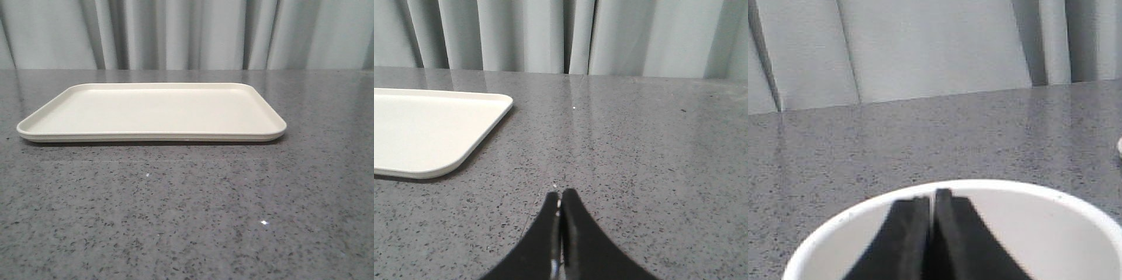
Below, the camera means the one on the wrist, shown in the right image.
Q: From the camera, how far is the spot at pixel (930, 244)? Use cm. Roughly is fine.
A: It's roughly 11 cm from the lens.
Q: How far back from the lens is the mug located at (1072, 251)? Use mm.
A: Maybe 188 mm.
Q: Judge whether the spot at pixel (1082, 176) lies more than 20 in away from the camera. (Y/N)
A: N
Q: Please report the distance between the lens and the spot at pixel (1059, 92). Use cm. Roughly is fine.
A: 61 cm from the camera.
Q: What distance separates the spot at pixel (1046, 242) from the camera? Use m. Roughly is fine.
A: 0.20 m from the camera.
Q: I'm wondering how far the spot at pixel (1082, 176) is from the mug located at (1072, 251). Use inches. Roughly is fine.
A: About 9 in.
